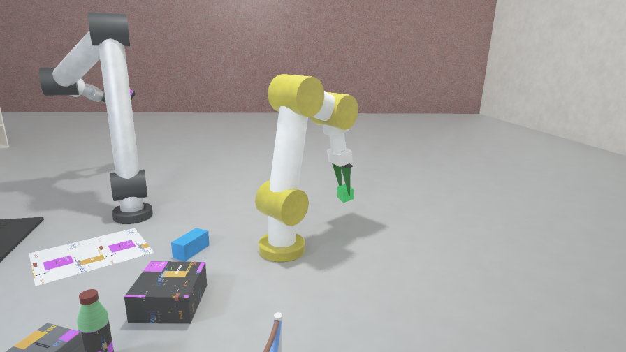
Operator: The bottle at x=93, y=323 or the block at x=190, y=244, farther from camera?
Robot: block
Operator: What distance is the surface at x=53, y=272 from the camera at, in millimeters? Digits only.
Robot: 1056
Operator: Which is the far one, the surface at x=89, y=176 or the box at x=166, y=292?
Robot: surface at x=89, y=176
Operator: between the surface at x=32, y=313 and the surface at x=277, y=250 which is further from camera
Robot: surface at x=277, y=250
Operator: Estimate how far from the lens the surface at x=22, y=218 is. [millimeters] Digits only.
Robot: 1346
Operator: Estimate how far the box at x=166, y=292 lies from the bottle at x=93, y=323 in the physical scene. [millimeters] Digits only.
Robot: 174
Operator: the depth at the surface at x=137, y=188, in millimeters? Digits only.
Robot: 1342
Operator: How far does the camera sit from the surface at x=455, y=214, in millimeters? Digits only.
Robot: 1503
